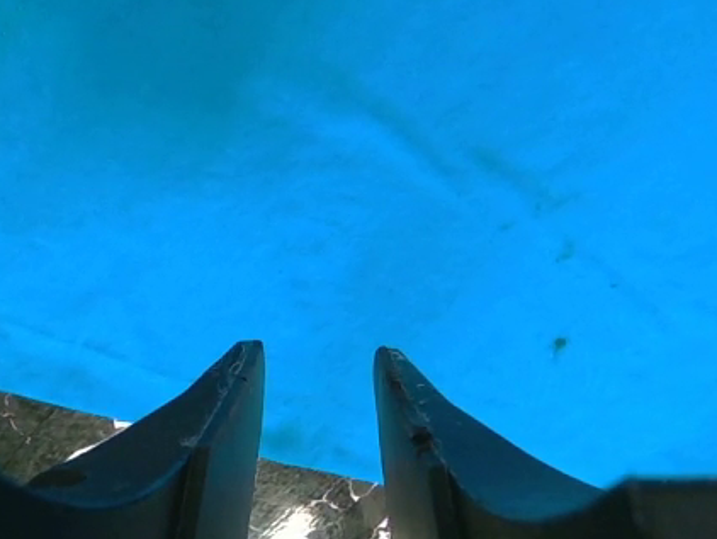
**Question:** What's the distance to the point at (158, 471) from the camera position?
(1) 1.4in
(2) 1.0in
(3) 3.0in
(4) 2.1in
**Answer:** (3)

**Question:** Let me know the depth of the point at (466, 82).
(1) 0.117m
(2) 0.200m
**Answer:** (2)

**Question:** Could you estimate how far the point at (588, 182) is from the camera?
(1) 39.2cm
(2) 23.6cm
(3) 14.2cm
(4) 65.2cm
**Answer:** (2)

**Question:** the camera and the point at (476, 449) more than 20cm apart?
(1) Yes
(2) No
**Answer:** (2)

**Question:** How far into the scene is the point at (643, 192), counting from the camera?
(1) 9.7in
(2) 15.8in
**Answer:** (1)

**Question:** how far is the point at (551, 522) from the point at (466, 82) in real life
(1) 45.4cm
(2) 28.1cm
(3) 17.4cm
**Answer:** (3)

